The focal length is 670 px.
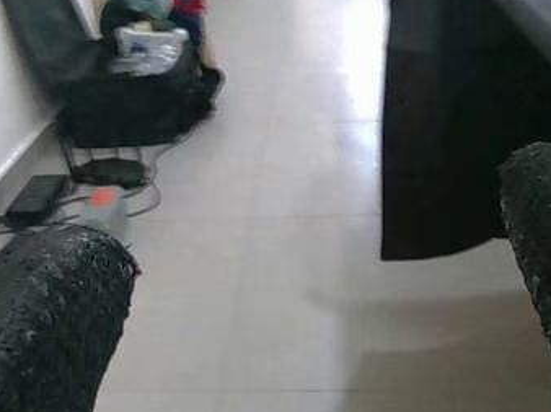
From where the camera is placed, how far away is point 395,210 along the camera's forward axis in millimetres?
1096

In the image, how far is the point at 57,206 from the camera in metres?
1.594

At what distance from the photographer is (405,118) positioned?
3.296ft

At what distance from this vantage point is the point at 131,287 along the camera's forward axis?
0.105 m

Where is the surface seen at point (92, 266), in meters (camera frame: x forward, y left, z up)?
(0.090, 0.025, -0.008)

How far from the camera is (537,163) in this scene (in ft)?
0.319

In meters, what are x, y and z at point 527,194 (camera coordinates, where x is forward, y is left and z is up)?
(0.096, -0.037, 0.002)

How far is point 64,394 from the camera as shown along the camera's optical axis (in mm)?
78

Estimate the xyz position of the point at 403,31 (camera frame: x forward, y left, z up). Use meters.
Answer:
(0.939, -0.183, 0.251)

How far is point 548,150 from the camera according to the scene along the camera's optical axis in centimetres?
9.8

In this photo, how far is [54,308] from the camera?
0.078 metres

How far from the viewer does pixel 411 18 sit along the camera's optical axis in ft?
3.027
